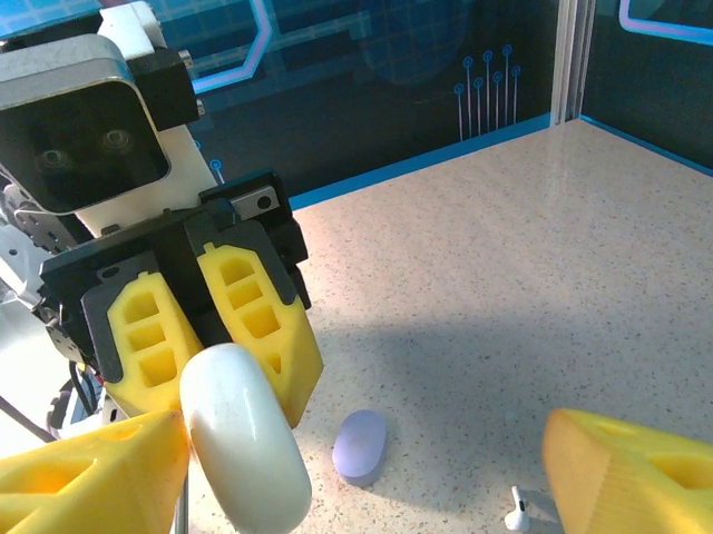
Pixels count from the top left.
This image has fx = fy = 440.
What's the offset between my fingertips and the white case at (245, 456), per axis of my own frame in centimetres? Use a full sentence. Answer: Getting the fingertips onto the white case at (245, 456) requires moving 2.6 centimeters left, 0.5 centimeters down and 0.2 centimeters back.
Given the gripper's current pointing direction, how far ahead of the fingertips is the lilac case at (360, 444) in centimetres? Use a full sentence. Answer: The axial distance from the jaws to the lilac case at (360, 444) is 18.5 centimeters.
What vertical offset, in the gripper frame, lies between the lilac case at (360, 444) and the gripper's approach axis in centimetres? Use a full sentence. Answer: The up/down offset of the lilac case at (360, 444) from the tool axis, in the gripper's own frame, is 20.8 centimeters down.
